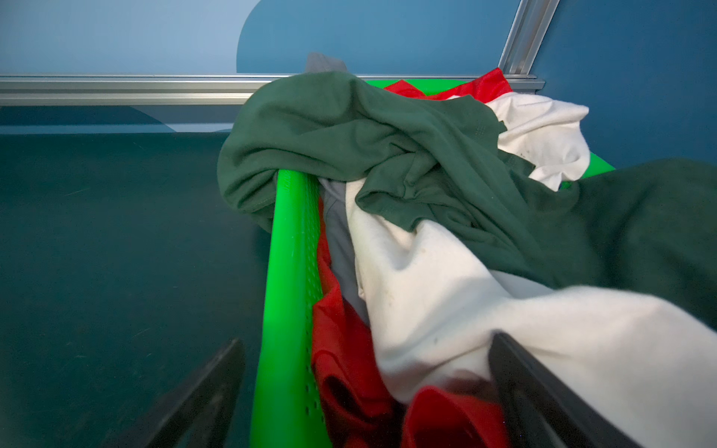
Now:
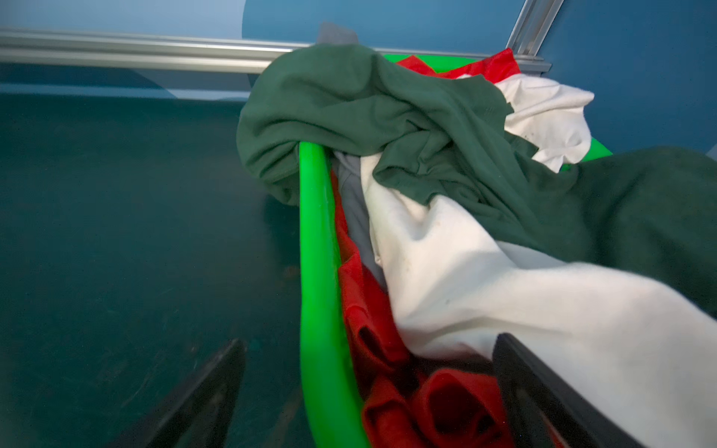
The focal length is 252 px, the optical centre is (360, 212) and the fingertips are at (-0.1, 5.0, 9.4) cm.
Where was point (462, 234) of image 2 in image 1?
[451, 262]
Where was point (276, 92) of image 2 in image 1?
[254, 121]
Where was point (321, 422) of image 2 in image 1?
out of view
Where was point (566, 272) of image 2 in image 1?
[565, 299]
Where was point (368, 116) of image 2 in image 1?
[349, 141]
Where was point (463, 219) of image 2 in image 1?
[451, 245]
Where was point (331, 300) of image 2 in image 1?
[297, 343]
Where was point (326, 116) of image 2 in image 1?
[305, 143]
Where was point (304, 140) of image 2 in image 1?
[282, 168]
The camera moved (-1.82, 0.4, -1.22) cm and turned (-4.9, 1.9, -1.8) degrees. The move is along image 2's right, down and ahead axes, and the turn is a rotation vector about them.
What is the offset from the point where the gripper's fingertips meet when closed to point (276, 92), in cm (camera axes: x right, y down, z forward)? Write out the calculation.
In image 1: (254, 121)
Lens distortion: small
With the camera's turn undone = (254, 121) rotated by (4.9, -1.9, 1.8) degrees = (243, 91)
Parallax in x = 243 - 276 = -33 px
Pixels from centre = 243 - 360 = -117 px
Depth = (focal length * move right - pixels from centre * move ahead) / parallax = (252 * (-1.82) - (-117) * (-1.22)) / (-33) = (-458.64 - 142.74) / (-33) = -601.38 / (-33) = 18.2 cm
Right of the camera ≈ -6.1 cm
Down from the camera ≈ -8.1 cm
Offset = (right, down, depth) - fingertips = (-6.1, -8.1, 18.2) - (-0.1, 5.0, 9.4) = (-6.0, -13.1, 8.8) cm
If I closed now, would that point be between the fingertips? no
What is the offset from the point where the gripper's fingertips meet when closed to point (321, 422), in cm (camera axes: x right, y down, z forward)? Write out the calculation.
In image 1: out of view, so can't triangulate
Estimated depth ≈ 9.8 cm
Right of the camera ≈ -1.5 cm
Down from the camera ≈ 7.7 cm
Offset = (right, down, depth) - fingertips = (-1.5, 7.7, 9.8) - (-0.1, 5.0, 9.4) = (-1.4, 2.7, 0.4) cm
If I closed now, would that point be between the fingertips? no
